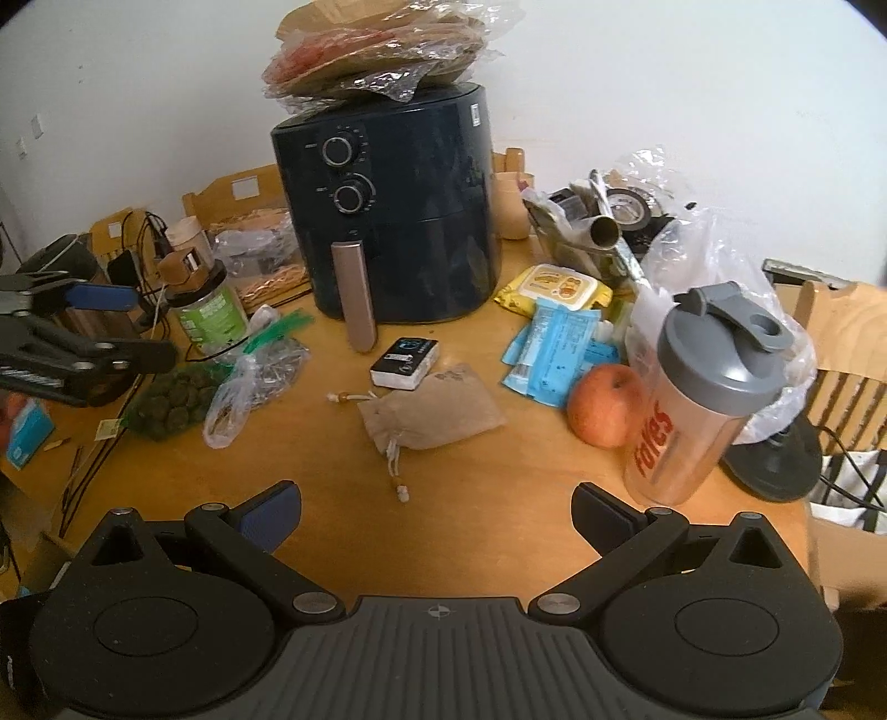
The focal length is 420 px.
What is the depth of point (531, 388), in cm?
40.4
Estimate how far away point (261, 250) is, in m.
0.634
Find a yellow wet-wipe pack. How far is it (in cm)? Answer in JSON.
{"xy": [557, 285], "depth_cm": 47.4}
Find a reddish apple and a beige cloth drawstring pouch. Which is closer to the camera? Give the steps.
Reddish apple: pixel (603, 404), depth ≈ 33.1 cm
Beige cloth drawstring pouch: pixel (429, 416), depth ≈ 39.5 cm
Comparison: 33.1 < 39.5
Closer: reddish apple
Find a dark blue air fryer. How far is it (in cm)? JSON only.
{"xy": [387, 204], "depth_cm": 38.9}
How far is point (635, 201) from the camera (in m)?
0.421
